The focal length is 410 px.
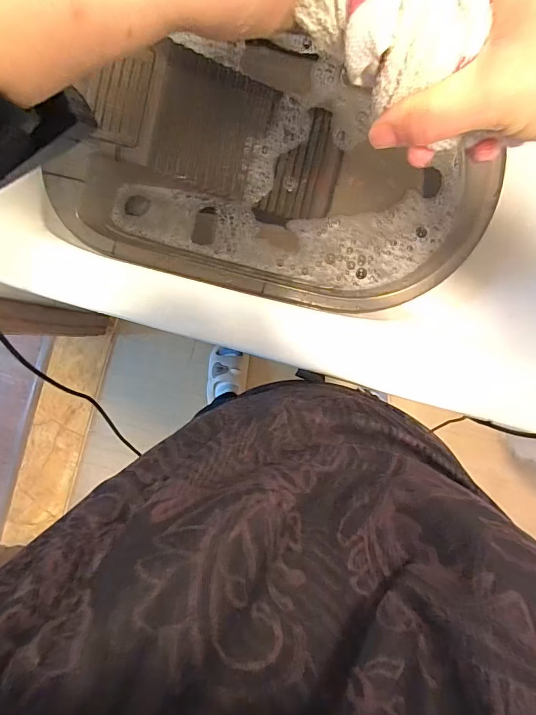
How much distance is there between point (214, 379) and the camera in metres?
1.223

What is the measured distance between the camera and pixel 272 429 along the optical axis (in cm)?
25.6

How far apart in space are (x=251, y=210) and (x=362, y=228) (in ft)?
0.431

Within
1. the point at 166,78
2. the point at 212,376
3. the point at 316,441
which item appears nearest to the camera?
the point at 316,441

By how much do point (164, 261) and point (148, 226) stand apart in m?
0.091

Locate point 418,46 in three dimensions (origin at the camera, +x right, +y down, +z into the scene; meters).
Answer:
(0.064, -0.132, 0.175)

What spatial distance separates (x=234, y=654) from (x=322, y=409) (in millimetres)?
166

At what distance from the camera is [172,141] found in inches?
18.05

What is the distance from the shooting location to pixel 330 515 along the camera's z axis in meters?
0.196

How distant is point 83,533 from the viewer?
170 mm

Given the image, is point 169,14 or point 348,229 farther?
point 348,229

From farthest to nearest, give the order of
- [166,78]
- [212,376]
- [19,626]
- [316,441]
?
[212,376] → [166,78] → [316,441] → [19,626]

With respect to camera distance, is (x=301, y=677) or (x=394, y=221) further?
(x=394, y=221)

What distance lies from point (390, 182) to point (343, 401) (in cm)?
29.6

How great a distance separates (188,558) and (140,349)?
1227 millimetres

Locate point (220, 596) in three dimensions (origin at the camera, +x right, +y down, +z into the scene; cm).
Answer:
(-1.6, 8.0, 13.8)

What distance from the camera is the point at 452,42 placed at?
0.174 metres

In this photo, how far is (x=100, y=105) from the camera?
435 mm

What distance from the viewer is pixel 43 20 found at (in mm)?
115

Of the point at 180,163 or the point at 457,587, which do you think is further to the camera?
the point at 180,163

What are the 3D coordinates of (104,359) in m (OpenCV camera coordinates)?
(-0.512, 0.008, 1.286)

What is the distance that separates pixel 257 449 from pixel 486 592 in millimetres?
132

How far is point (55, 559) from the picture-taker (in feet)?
0.507
